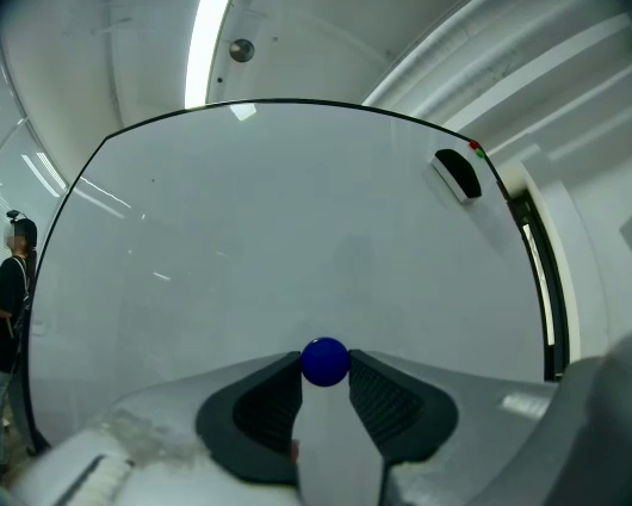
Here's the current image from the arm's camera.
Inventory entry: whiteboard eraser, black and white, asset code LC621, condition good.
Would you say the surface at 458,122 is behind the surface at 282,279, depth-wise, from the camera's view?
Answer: yes
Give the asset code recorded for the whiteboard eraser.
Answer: LC621
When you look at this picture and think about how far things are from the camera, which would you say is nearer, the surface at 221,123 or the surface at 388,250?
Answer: surface at 388,250
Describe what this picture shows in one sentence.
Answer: A gripper with two dark jaws holds a blue ball in front of a large, mostly blank whiteboard, with a person in a dark cap partly visible at the left edge.
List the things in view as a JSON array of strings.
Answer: ["whiteboard", "whiteboard eraser", "blue ball", "gripper jaws", "person in a dark cap", "ceiling light", "red object on the board's edge", "green object on the board's edge"]
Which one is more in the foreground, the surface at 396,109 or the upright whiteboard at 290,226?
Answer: upright whiteboard at 290,226
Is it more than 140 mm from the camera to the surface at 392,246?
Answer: yes
